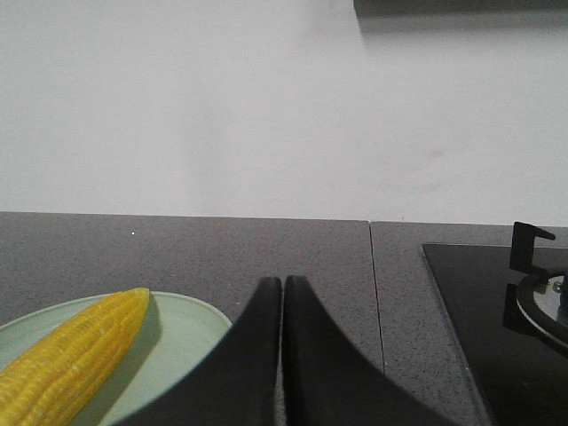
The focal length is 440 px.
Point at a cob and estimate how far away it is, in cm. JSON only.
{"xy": [50, 382], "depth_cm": 24.7}
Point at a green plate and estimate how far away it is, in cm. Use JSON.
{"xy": [182, 328], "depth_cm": 36.2}
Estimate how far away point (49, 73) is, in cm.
67.8
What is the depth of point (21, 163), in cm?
72.9
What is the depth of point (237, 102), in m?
0.645
